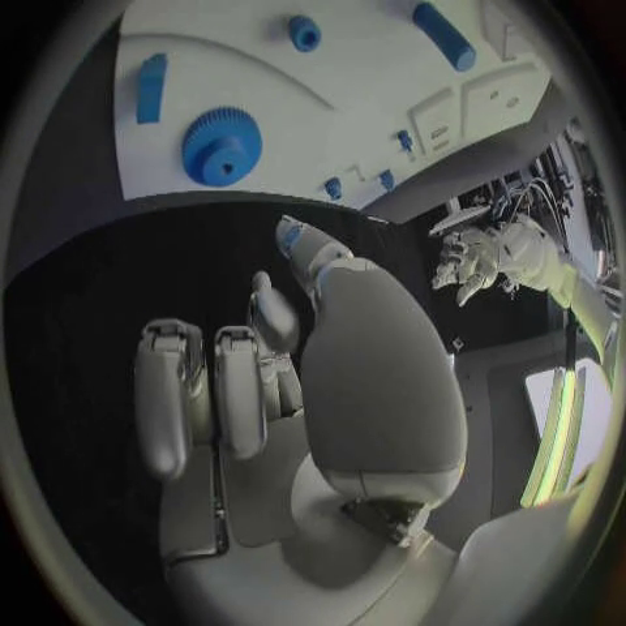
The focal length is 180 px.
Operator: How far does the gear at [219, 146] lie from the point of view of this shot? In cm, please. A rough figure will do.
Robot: about 9 centimeters
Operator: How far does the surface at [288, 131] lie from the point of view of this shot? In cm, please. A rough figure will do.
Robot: about 11 centimeters
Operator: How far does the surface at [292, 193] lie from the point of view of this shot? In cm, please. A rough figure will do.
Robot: about 21 centimeters
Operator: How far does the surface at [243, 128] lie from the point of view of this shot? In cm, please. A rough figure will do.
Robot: about 9 centimeters
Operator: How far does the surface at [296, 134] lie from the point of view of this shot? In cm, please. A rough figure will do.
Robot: about 12 centimeters
